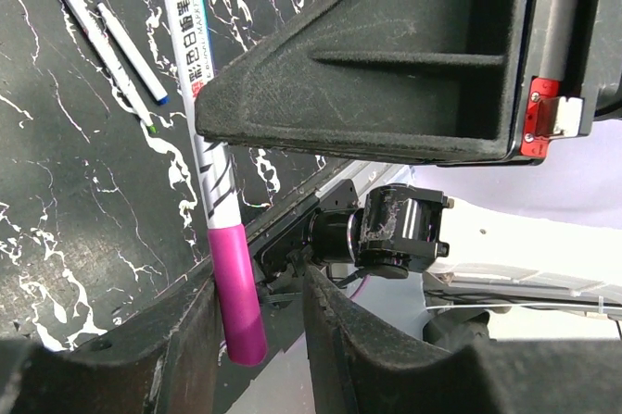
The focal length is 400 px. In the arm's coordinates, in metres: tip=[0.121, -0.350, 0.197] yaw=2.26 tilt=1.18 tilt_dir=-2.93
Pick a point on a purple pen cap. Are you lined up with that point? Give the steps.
Purple pen cap: at (240, 309)
Spot straight below the gripper: (65, 269)
Offset right in the picture ≈ -0.025 m (measured parallel to the ground, though from here the point appears right of the landing spot)
Offset up in the picture ≈ -0.008 m
Picture right, in the arm's axes = (cos(yaw), sin(yaw)) = (cos(2.26), sin(2.26)) = (-0.636, 0.772)
Picture up, in the arm's axes = (-sin(yaw), cos(yaw)) = (-0.772, -0.636)
Move = offset right × picture right + offset up × picture up = -0.025 × (-0.636, 0.772) + (-0.008) × (-0.772, -0.636) = (0.022, -0.014) m
Target = tip + move = (0.121, -0.350) + (0.022, -0.014) = (0.143, -0.364) m
Distance to move = √(0.022² + (-0.014)²) = 0.026 m
Lined up (within 0.02 m)? 0.026 ≥ 0.02, so no
